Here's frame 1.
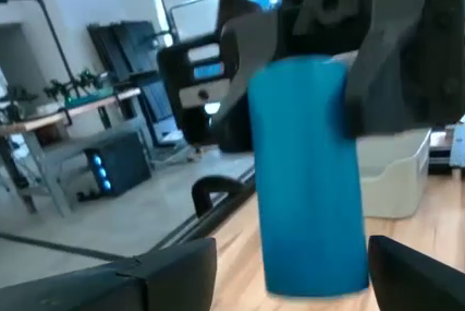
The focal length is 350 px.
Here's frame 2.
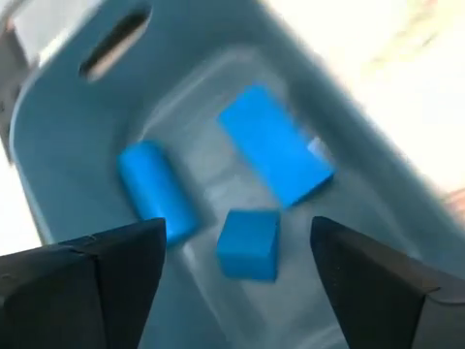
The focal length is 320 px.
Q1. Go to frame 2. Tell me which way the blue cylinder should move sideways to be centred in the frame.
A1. right

